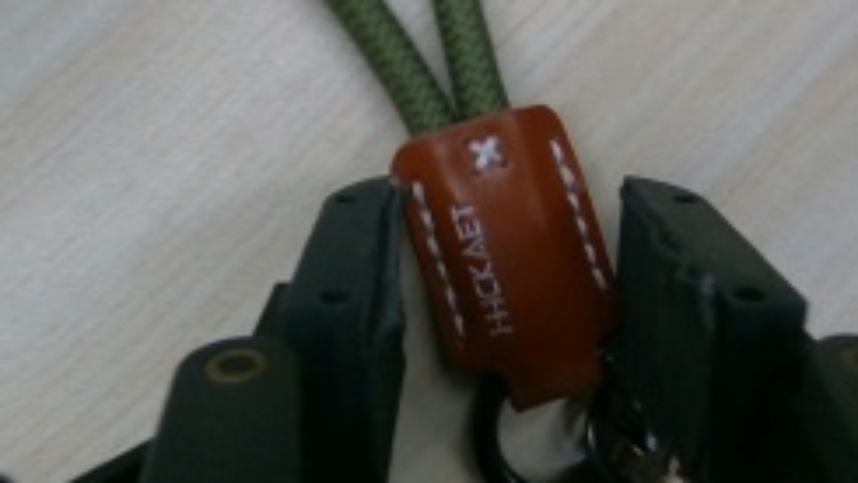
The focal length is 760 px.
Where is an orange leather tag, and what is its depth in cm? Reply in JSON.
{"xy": [502, 225], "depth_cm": 10.0}
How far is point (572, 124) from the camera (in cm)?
11.3
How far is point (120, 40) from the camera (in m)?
0.111
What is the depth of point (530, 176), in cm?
9.9
